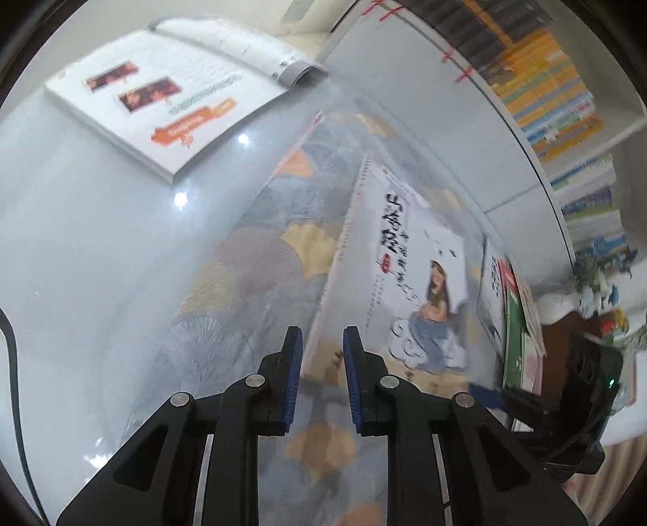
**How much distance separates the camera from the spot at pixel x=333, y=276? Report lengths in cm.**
18.4 cm

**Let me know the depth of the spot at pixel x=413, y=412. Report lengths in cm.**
6.4 cm

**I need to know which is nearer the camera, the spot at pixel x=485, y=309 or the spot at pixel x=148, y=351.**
The spot at pixel x=148, y=351

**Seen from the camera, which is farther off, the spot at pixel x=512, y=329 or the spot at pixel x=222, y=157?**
The spot at pixel x=512, y=329

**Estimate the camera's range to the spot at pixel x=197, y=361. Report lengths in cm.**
12.3 cm

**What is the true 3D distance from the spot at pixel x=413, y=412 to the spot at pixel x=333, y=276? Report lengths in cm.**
12.7 cm

